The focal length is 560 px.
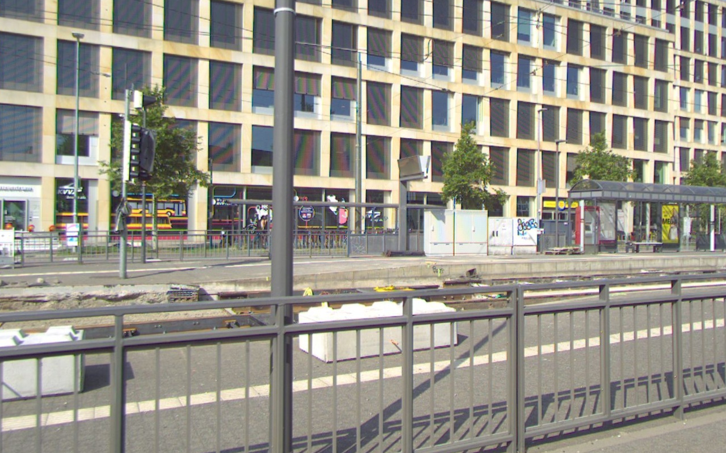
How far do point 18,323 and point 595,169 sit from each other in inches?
1447

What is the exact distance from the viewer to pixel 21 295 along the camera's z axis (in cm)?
1236

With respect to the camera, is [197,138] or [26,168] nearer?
[26,168]

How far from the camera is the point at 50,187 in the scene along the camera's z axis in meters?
31.3

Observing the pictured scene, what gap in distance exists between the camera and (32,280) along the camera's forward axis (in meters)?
12.8

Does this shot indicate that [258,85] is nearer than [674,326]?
Yes

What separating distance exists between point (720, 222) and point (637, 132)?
15080 millimetres

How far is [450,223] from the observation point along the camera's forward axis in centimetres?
2108

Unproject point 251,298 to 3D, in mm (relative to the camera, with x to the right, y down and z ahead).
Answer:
(-2199, 1377, 11182)

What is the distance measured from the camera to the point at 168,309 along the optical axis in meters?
12.5

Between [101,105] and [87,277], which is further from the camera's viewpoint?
[101,105]

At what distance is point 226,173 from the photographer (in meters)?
35.1

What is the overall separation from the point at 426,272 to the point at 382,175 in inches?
986

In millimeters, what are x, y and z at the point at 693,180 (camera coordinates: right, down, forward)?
(26815, -3629, 44780)

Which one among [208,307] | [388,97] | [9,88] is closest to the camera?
[208,307]

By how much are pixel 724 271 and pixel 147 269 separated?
60.9ft

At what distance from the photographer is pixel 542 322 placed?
24.6 ft

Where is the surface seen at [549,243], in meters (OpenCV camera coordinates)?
(7.88, 0.69, 23.42)

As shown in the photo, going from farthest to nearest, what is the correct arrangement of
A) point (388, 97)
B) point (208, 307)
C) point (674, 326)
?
point (388, 97) → point (208, 307) → point (674, 326)

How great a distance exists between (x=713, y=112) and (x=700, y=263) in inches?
2539

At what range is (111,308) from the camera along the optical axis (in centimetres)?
1270

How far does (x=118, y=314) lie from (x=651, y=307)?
32.9 ft

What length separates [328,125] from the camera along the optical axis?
38.0 m
